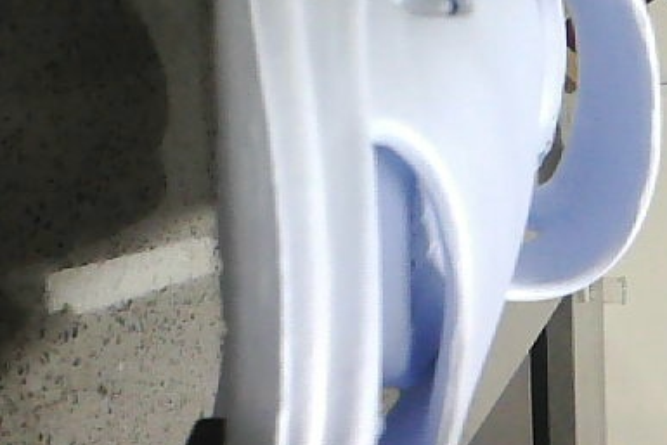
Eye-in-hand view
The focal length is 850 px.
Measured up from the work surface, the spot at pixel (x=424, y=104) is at 11cm.
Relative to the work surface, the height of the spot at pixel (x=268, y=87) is 11cm.
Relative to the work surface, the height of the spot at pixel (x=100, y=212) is 0cm.
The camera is 14cm above the work surface.
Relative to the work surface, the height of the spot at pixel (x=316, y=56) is 11cm.
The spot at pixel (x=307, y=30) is 11cm above the work surface.
